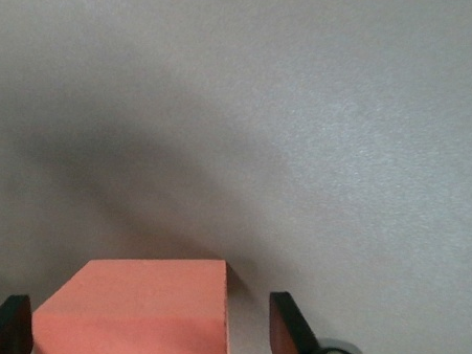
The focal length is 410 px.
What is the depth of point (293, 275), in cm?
17.1
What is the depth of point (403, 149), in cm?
16.4
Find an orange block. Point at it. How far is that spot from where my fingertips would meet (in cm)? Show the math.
Where the fingertips would meet: pixel (151, 299), depth ≈ 16.4 cm
Orange block: pixel (132, 330), depth ≈ 11.8 cm
Forward = object depth - fingertip depth = 11.8 - 16.4 = -4.6 cm
Right of the fingertips ≈ -0.3 cm
Down from the fingertips ≈ -0.7 cm
Total distance = √(forward² + right² + down²) = √((-4.6)² + (-0.3)² + (-0.7)²) = 4.7 cm
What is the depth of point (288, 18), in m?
0.168
